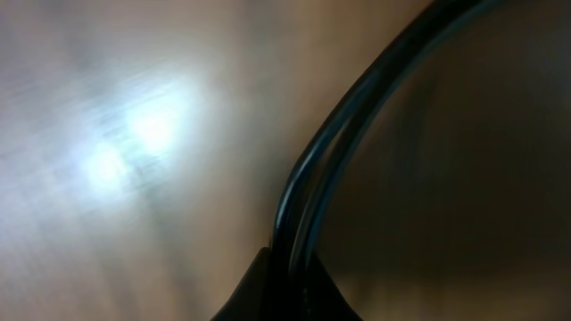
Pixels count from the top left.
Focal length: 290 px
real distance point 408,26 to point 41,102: 103 mm
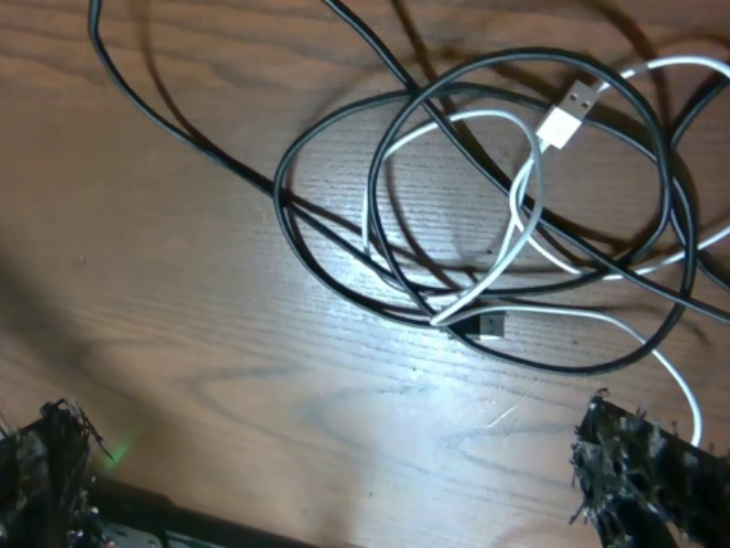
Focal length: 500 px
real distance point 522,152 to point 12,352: 431 mm
